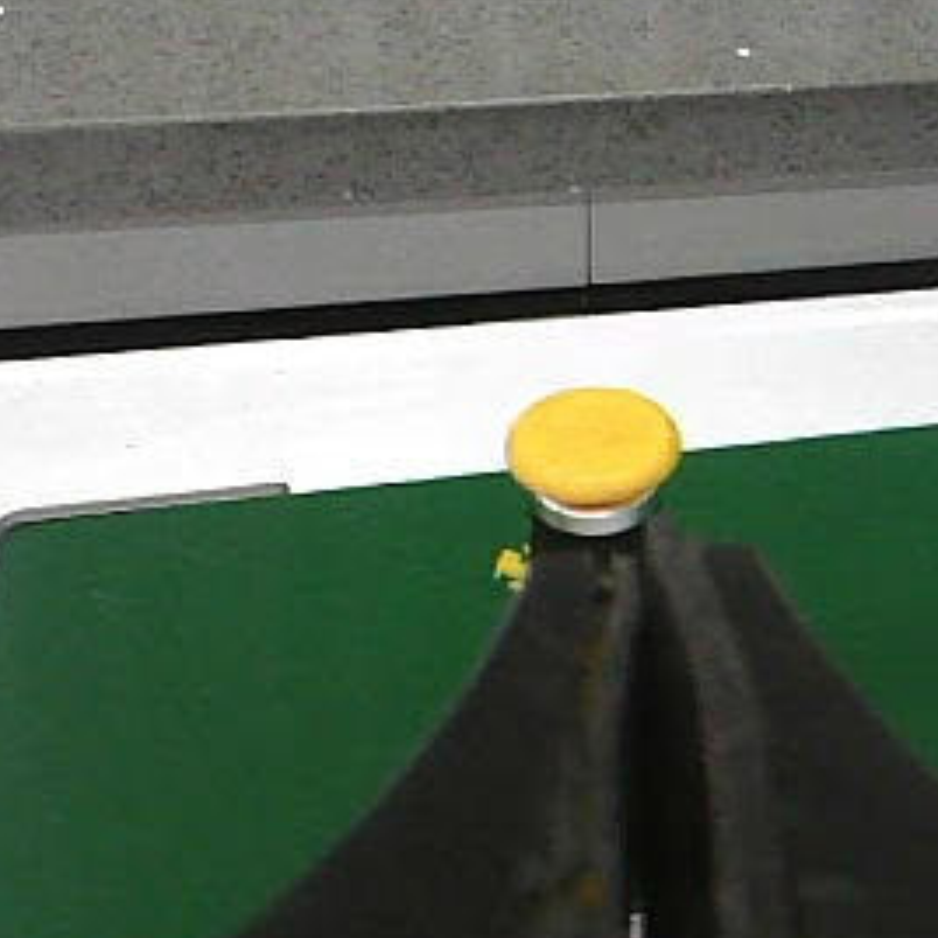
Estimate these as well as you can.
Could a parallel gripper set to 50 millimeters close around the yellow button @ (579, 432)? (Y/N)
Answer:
Y.
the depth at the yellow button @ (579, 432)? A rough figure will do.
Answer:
0.31 meters.
